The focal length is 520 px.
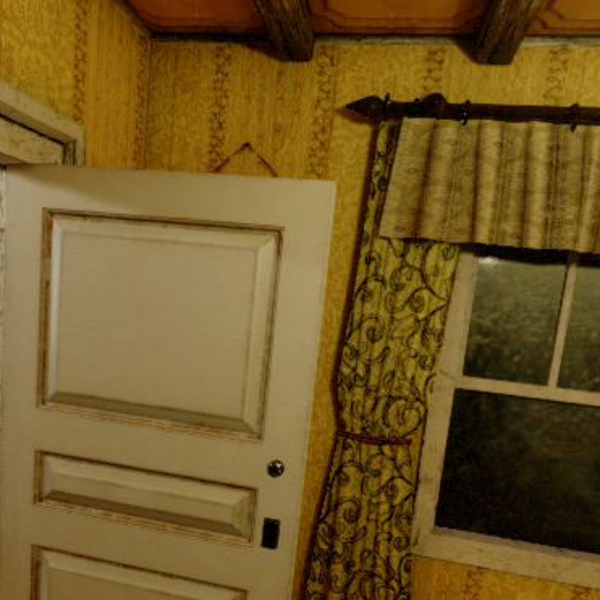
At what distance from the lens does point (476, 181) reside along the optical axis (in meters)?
2.19

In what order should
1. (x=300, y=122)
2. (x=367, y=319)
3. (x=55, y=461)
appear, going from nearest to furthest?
(x=55, y=461)
(x=367, y=319)
(x=300, y=122)

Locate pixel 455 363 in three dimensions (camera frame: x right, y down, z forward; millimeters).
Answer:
(704, 300, 2373)

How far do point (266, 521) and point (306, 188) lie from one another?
1.06 meters

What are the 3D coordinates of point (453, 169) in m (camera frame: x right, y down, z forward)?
(0.62, -0.52, 2.23)

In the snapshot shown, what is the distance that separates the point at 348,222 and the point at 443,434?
108 centimetres

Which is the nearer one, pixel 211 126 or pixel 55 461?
pixel 55 461

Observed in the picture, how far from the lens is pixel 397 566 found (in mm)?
2303

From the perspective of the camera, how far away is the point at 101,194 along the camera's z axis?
1.72m

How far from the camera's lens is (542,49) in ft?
7.65

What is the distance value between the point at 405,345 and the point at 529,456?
2.71ft

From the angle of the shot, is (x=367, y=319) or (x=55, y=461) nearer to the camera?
(x=55, y=461)

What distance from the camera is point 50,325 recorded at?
178 cm

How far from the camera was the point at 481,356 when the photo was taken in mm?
2449

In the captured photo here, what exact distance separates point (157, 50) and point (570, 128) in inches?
73.2

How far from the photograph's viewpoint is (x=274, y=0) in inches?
79.3

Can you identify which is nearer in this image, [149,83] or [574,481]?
[574,481]

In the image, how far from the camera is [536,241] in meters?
2.18

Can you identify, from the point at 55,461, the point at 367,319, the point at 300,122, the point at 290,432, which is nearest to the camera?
the point at 290,432

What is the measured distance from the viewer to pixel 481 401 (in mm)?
2448

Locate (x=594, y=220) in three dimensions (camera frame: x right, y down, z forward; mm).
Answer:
(1159, -296, 2153)

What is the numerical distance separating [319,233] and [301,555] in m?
1.73

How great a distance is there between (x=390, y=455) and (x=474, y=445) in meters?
0.45
